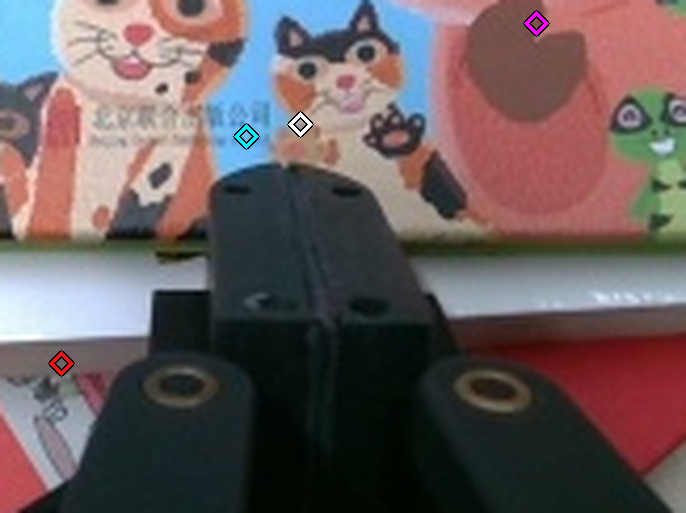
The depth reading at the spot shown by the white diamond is 0.10 metres.
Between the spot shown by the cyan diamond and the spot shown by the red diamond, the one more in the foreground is the spot shown by the cyan diamond.
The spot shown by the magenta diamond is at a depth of 0.10 metres.
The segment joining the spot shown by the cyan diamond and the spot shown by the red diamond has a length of 0.04 metres.
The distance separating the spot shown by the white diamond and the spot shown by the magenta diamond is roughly 0.03 metres.
